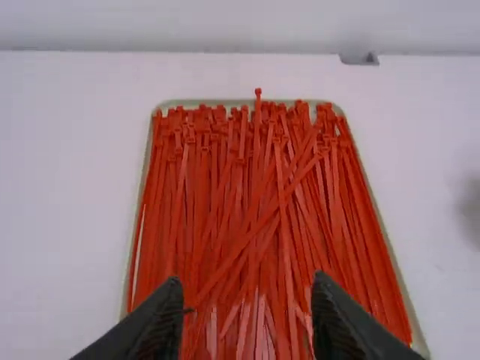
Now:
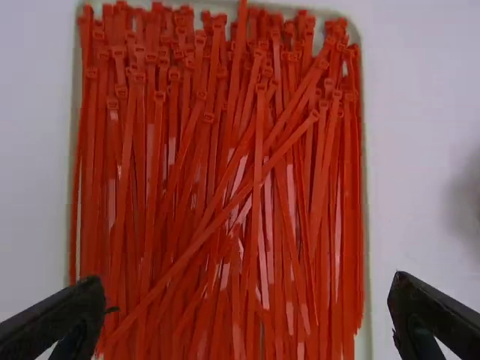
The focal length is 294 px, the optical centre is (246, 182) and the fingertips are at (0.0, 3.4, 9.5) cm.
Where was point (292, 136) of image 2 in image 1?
[304, 168]
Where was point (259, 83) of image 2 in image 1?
[275, 137]
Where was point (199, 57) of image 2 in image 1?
[231, 128]
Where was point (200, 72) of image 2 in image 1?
[232, 136]
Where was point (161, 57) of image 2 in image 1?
[205, 128]
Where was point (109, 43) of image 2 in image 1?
[171, 128]
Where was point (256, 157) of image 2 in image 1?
[279, 183]
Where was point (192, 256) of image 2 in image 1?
[233, 263]
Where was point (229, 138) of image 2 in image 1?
[256, 173]
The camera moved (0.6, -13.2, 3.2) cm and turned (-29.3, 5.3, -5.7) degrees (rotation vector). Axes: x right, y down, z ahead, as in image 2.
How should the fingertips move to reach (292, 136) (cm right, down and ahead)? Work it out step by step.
Same point in image 1: (304, 168)
Lens distortion: small
Without the rotation = (304, 168) rotated by (29.3, -5.3, 5.7) degrees = (293, 6)
Shift in y = 6 - 136 = -130 px
Pixels from centre = 6 - 182 = -176 px
Depth = (focal length · move down - pixels from centre · move ahead) / shift = (294 · (-13.2) - (-176) · 3.2) / (-130) = (-3880.8 - (-563.2)) / (-130) = -3317.6 / (-130) = 25.5 cm
Right of the camera = (x - centre x) · depth / focal length = (292 - 246) · 25.5 / 294 = 4.0 cm
Down from the camera = (y - centre y) · depth / focal length = (136 - 182) · 25.5 / 294 = -4.0 cm
From the fingertips = (right, down, depth) - fingertips = (4.0, -4.0, 25.5) - (0.0, 3.4, 9.5) = (4.0, -7.4, 16.0) cm
Would closing now pinch that exact spot? no
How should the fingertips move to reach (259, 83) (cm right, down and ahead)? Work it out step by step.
Same point in image 1: (275, 137)
Lens distortion: small
Without the rotation = (275, 137) rotated by (29.3, -5.3, 5.7) degrees = (265, -44)
Shift in y = -44 - 83 = -127 px
Pixels from centre = -44 - 182 = -226 px
Depth = (focal length · move down - pixels from centre · move ahead) / shift = (294 · (-13.2) - (-226) · 3.2) / (-127) = (-3880.8 - (-723.2)) / (-127) = -3157.6 / (-127) = 24.9 cm
Right of the camera = (x - centre x) · depth / focal length = (259 - 246) · 24.9 / 294 = 1.1 cm
Down from the camera = (y - centre y) · depth / focal length = (83 - 182) · 24.9 / 294 = -8.4 cm
From the fingertips = (right, down, depth) - fingertips = (1.1, -8.4, 24.9) - (0.0, 3.4, 9.5) = (1.1, -11.8, 15.4) cm
Would closing now pinch that exact spot? no
